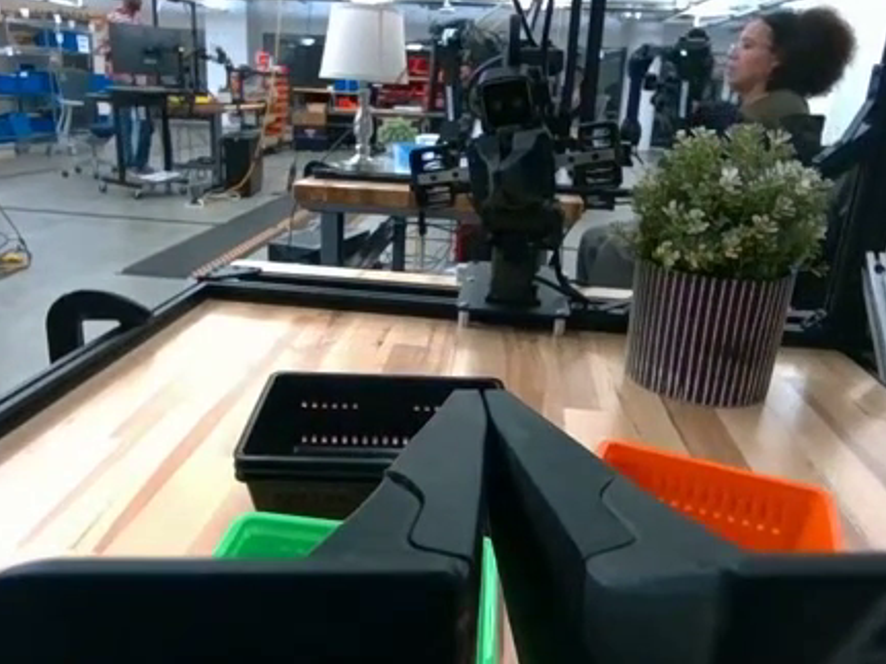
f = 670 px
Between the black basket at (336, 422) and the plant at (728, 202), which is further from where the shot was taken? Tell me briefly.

The plant, I'd say.

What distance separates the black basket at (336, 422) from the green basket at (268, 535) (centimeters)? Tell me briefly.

Best guess: 14.8 cm.

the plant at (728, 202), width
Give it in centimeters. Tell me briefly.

It measures about 15.3 cm.

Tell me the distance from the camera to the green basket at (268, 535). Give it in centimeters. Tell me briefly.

The camera is 30.5 cm from the green basket at (268, 535).

